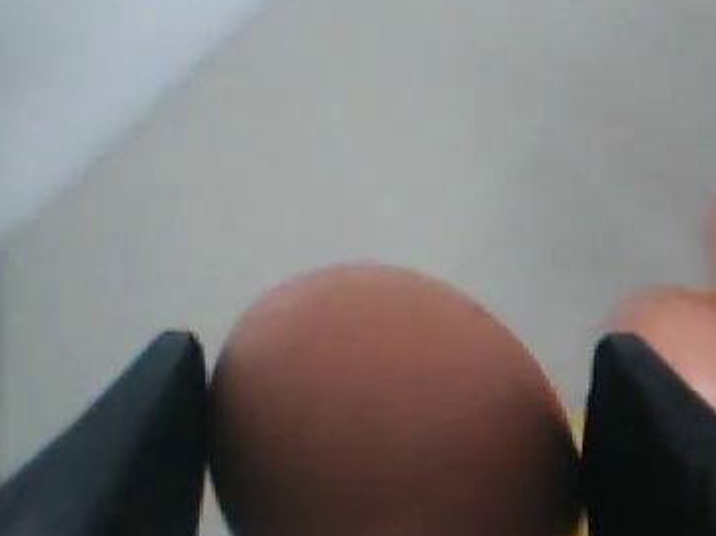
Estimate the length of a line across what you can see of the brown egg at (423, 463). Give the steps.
Physical size ≈ 4.0 cm
Endpoints: (212, 463), (575, 463)
Apparent size = 575 - 212 = 363 px
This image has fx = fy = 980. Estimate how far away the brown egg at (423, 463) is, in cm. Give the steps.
Depth = focal length × physical size / apparent size = 980 × 4.0 / 363 = 10.8 cm
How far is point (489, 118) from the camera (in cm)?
47.5
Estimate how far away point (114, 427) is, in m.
0.092
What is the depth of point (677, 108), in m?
0.401
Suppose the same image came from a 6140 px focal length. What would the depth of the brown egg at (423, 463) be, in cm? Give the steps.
Depth = focal length × physical size / apparent size = 6140 × 4.0 / 363 = 67.7 cm
